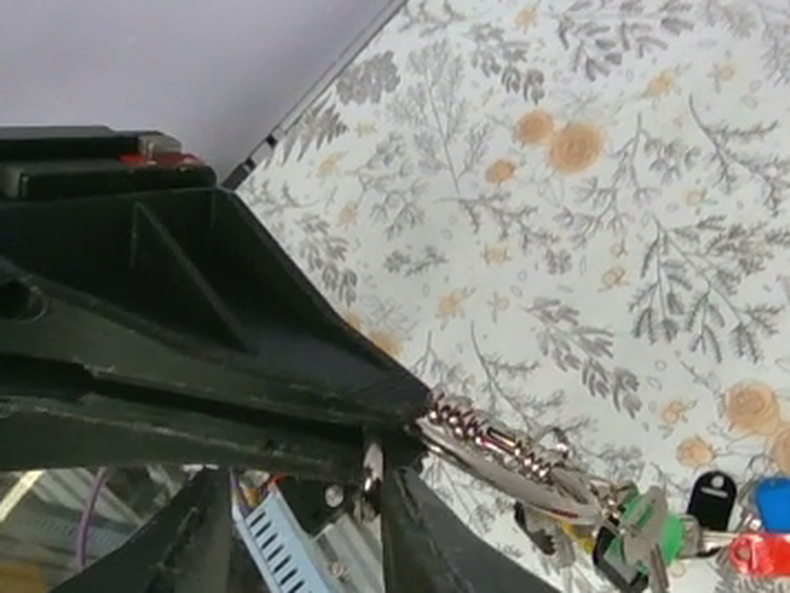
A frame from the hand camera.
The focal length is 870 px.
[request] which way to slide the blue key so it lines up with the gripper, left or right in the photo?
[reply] left
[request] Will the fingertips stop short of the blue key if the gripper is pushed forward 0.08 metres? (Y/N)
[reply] Y
